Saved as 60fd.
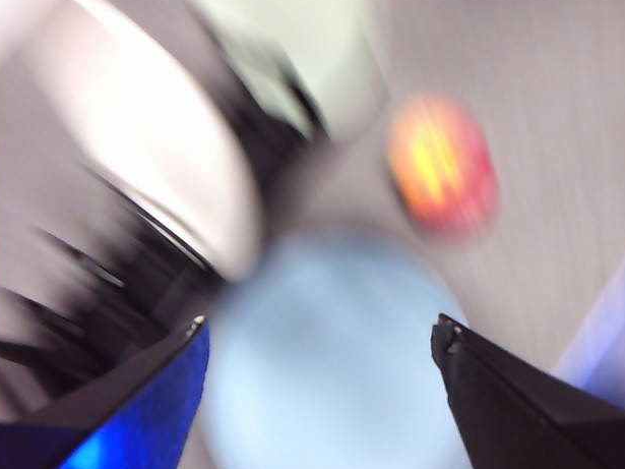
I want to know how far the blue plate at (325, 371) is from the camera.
The blue plate at (325, 371) sits about 349 mm away.

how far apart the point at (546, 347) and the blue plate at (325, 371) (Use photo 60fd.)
I get 156 mm.

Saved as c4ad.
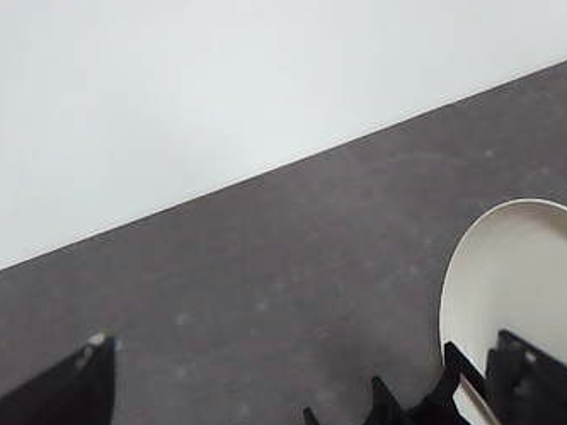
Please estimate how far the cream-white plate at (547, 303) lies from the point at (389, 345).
Approximately 183 mm.

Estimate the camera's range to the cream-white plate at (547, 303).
Looks like 545 mm.

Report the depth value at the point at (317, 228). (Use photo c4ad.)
It's about 848 mm away.

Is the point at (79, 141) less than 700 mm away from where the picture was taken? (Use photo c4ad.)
No

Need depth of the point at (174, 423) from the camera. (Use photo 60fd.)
Around 79 mm.

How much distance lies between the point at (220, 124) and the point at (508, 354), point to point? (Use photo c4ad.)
Looks like 802 mm.

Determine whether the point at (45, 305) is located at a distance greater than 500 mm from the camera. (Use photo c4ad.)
Yes

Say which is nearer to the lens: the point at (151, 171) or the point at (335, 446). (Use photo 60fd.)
The point at (335, 446) is in front.

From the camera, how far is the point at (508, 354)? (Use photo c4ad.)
It's about 124 mm away.

